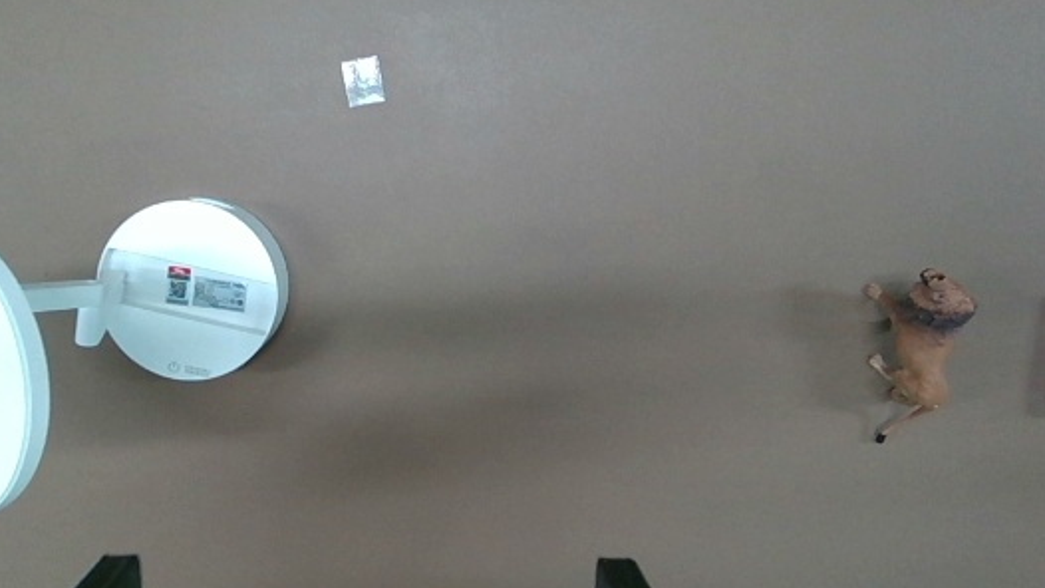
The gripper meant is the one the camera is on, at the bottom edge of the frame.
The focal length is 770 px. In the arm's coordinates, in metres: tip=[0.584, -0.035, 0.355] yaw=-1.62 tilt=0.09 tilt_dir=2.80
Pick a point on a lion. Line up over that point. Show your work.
Lion: pixel (926, 320)
Spot straight below the gripper: (418, 283)
Error right in the image ≈ 0.308 m
Error up in the image ≈ -0.020 m
Image right, in the arm's axes = (cos(yaw), sin(yaw)) = (cos(-1.62), sin(-1.62)) = (-0.049, -0.999)
Image up, in the arm's axes = (-sin(yaw), cos(yaw)) = (0.999, -0.049)
Move = error right × image right + error up × image up = 0.308 × (-0.049, -0.999) + (-0.020) × (0.999, -0.049) = (-0.035, -0.307) m
Goal = tip + move = (0.584, -0.035) + (-0.035, -0.307) = (0.549, -0.342) m
Distance to move = √((-0.035)² + (-0.307)²) = 0.309 m
Lined up before moving (within 0.02 m)? 0.309 ≥ 0.02, so no
